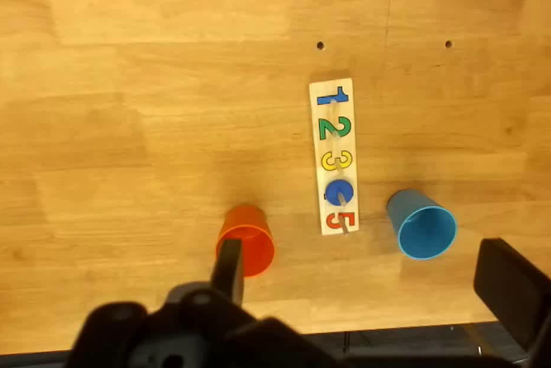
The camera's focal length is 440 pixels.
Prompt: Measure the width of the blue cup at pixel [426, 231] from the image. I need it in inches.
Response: Approximately 3.8 inches

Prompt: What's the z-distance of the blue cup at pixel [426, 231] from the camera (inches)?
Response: Approximately 24.0 inches

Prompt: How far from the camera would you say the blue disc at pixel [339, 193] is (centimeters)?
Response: Approximately 60.4 centimeters

